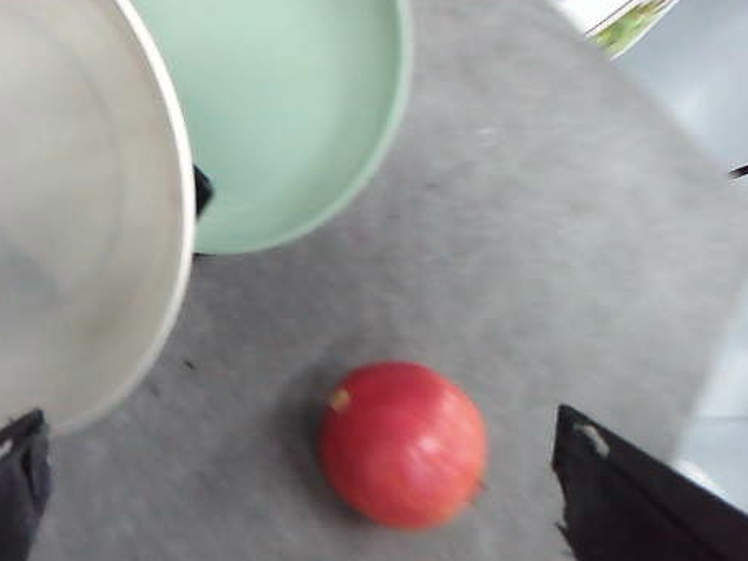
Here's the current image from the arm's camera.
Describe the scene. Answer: A round red fruit or vegetable sits on a mottled grey surface between two dark gripper fingers. A whitish bowl-like dish and a pale green round dish are at the upper left. The image is somewhat blurry, and a lighter area lies beyond the surface on the right.
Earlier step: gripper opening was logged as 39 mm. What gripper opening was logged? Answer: The logged gripper opening was 39 mm.
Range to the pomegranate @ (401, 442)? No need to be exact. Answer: About 343 mm from the camera.
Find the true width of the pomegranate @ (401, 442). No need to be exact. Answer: Best guess: 82 mm.
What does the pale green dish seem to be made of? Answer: Plastic or glazed ceramic
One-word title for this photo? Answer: Tableware
